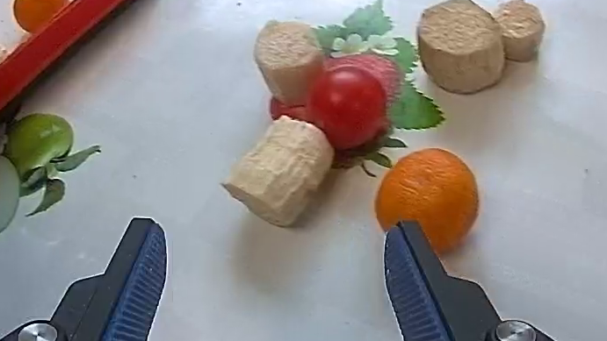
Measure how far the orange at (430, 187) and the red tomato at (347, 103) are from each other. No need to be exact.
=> 49 mm
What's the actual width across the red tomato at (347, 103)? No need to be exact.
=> 30 mm
